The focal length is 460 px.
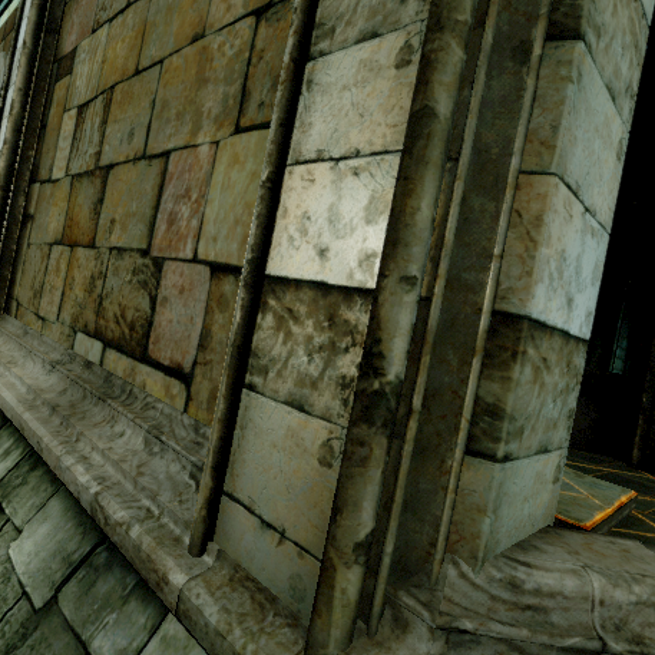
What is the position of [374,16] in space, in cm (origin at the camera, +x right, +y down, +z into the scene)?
(12, -76, 112)

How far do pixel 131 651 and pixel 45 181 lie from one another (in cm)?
357

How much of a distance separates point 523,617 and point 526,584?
0.06 m

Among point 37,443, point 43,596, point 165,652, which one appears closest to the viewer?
point 165,652

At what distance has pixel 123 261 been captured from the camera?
2.45m

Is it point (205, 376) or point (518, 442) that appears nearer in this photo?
point (518, 442)

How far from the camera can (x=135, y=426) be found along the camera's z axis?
197 centimetres

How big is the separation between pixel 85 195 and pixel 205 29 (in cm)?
139

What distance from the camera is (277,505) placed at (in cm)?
115

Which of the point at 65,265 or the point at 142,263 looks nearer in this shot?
the point at 142,263

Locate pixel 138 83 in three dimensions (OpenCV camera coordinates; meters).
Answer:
(-1.01, -1.33, 2.63)

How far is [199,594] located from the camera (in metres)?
1.19

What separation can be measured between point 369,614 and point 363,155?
104 centimetres

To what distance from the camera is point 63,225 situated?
325cm

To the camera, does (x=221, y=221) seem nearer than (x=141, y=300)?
Yes

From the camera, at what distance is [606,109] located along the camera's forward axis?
1.09 metres

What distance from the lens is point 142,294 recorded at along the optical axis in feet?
7.34

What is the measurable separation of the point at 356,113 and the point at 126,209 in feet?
5.82

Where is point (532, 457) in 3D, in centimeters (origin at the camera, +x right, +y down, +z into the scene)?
(50, 32, 107)

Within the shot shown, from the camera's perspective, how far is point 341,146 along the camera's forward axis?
45.0 inches

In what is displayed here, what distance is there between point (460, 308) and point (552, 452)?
20.3 inches

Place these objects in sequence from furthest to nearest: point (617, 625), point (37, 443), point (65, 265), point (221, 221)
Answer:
point (65, 265)
point (37, 443)
point (221, 221)
point (617, 625)

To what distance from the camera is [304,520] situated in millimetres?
1072
